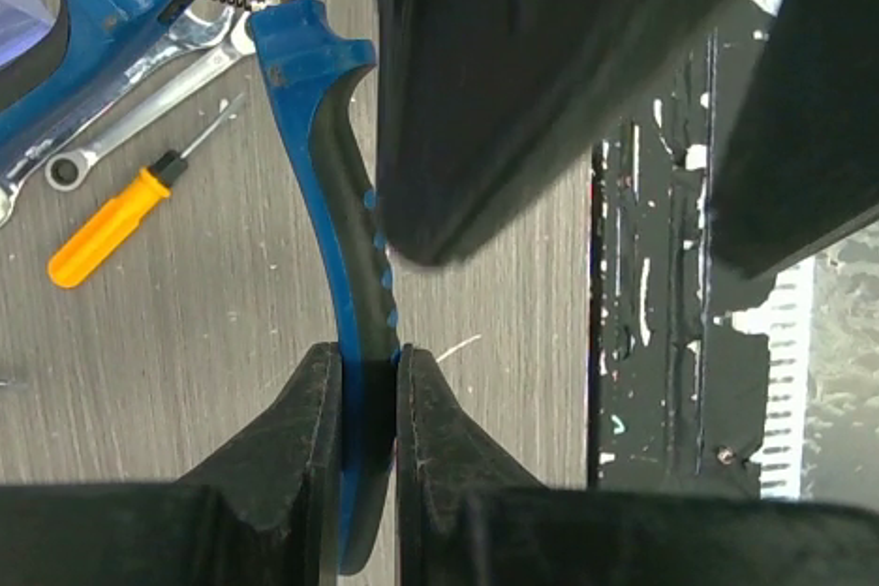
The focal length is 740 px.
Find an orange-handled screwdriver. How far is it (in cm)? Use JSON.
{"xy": [123, 213], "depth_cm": 35.7}
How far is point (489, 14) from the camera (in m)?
0.073
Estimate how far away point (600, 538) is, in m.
0.034
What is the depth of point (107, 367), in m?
0.386
